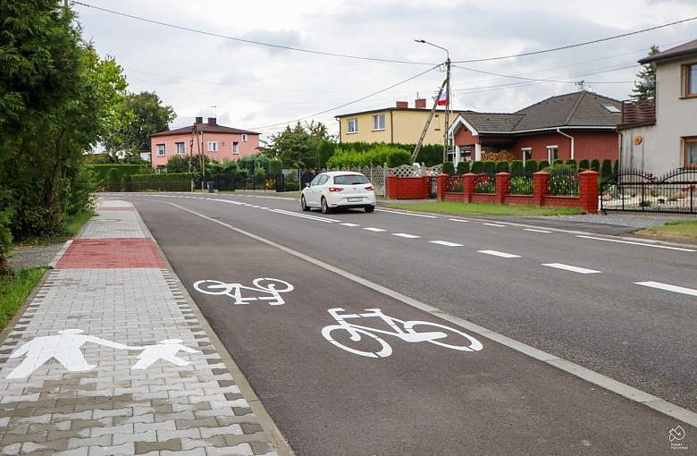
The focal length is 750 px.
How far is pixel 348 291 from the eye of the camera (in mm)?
9562

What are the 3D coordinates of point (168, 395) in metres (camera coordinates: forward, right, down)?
(4.91, -1.18, 1.10)

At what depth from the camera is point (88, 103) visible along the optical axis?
1806 centimetres

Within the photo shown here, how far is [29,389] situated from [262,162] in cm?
6876

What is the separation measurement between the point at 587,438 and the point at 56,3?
9470mm

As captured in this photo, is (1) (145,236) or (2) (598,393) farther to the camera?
(1) (145,236)

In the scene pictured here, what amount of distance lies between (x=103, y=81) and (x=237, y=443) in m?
36.1

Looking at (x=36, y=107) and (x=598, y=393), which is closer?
(x=598, y=393)

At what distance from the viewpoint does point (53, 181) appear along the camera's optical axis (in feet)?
58.9

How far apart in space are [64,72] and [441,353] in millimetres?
6928

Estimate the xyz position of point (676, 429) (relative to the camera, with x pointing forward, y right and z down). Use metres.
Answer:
(4.30, 1.89, 1.16)

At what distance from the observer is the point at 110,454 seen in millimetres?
3859

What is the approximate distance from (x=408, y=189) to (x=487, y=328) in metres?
30.7

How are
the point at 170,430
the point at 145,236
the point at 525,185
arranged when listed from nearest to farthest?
the point at 170,430 < the point at 145,236 < the point at 525,185

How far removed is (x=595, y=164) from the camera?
121ft

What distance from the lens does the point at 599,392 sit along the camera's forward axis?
200 inches

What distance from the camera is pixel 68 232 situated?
18.5 meters

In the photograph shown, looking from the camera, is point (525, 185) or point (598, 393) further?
point (525, 185)

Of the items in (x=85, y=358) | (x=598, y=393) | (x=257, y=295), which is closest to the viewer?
(x=598, y=393)

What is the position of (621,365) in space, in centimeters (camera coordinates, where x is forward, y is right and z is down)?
(579, 212, 106)

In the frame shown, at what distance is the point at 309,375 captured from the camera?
221 inches

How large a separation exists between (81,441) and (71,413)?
536 millimetres

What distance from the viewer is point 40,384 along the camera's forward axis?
5.20m
